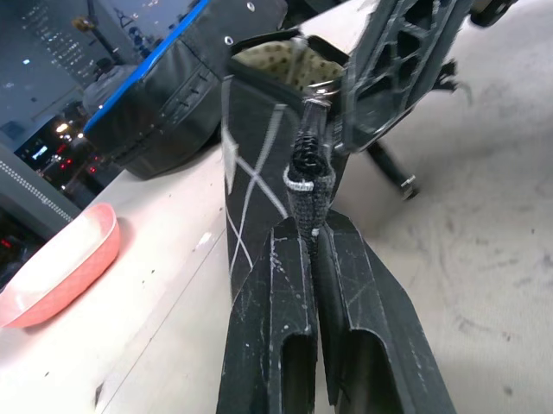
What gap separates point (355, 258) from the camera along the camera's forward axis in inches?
2.73

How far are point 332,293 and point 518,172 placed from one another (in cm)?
16.5

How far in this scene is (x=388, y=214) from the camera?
204mm

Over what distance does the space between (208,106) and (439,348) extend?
364mm

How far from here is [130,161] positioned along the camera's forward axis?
19.09 inches

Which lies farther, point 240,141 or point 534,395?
point 240,141

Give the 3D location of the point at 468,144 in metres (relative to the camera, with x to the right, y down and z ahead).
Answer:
(0.119, -0.039, 0.210)

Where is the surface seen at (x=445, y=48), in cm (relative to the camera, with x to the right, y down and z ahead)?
(4.4, -4.2, 8.8)

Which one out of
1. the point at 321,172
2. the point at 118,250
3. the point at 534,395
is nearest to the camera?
the point at 321,172

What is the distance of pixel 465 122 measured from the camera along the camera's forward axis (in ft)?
0.742

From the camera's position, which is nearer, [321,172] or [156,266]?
[321,172]

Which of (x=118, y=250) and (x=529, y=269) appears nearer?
(x=529, y=269)

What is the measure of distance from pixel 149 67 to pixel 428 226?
33.5 centimetres

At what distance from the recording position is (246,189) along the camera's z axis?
148mm

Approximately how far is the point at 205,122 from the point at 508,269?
1.166 ft

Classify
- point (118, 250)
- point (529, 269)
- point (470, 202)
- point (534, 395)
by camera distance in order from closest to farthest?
1. point (534, 395)
2. point (529, 269)
3. point (470, 202)
4. point (118, 250)

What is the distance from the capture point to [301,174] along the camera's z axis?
75mm

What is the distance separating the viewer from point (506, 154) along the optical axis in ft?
0.623

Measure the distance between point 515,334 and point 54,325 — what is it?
0.368 meters

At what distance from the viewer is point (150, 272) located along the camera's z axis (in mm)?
311

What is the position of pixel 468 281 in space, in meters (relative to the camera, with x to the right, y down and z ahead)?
(0.085, 0.033, 0.151)

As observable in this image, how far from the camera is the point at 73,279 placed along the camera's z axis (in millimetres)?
316

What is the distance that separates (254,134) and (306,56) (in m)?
0.053
